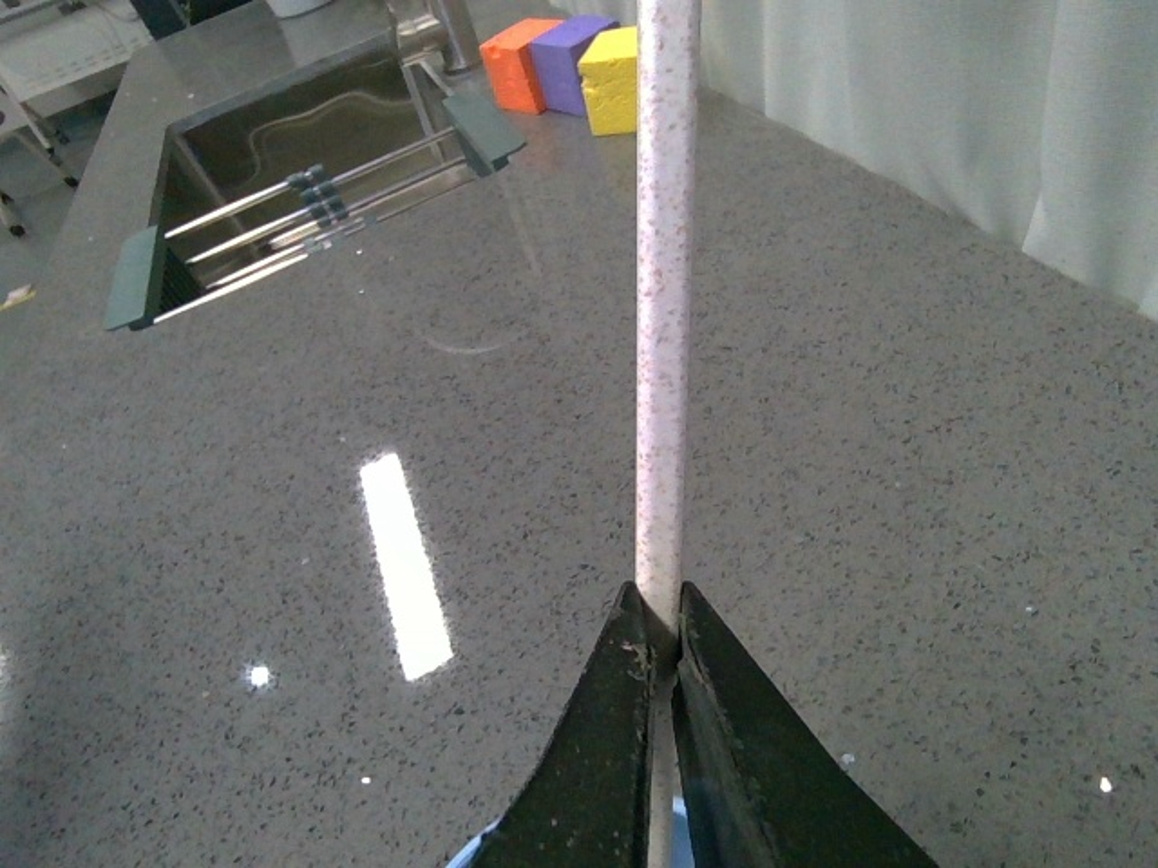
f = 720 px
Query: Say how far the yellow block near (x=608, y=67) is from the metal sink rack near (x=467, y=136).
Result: 174 millimeters
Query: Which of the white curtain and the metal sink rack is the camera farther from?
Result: the metal sink rack
